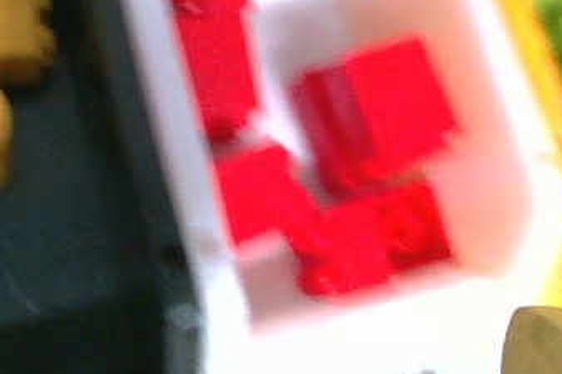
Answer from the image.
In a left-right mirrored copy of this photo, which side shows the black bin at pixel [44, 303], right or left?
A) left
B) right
B
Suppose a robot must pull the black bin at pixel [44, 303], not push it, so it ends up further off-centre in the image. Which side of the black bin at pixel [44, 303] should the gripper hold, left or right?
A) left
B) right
A
